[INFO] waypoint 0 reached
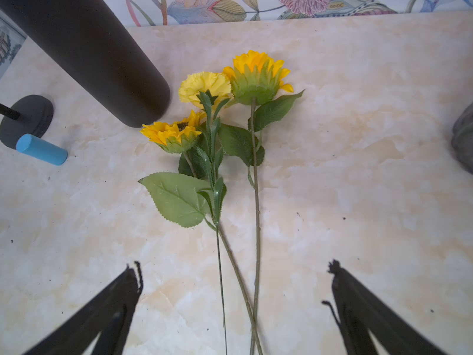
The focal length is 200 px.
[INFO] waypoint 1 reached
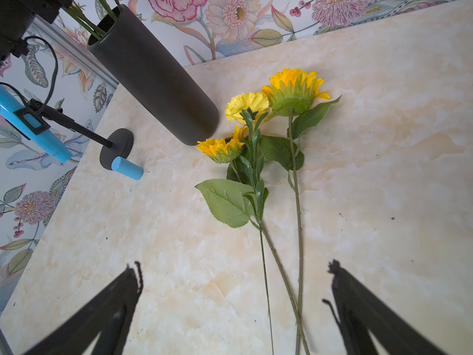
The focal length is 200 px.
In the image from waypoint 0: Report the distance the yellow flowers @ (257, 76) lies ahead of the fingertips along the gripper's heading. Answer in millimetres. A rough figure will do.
In the gripper's forward direction, the gap from the tips to the yellow flowers @ (257, 76) measures 204 millimeters.
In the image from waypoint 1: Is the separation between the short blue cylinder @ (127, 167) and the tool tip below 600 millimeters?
yes
